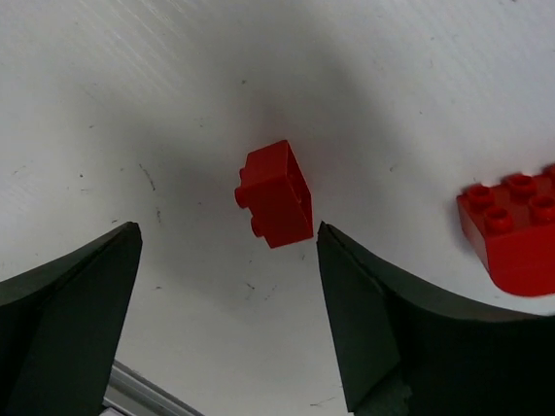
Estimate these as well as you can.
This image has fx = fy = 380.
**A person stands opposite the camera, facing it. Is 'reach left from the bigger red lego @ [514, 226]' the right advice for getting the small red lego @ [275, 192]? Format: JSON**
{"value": "no"}

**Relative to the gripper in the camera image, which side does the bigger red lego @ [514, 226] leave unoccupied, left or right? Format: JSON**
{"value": "left"}

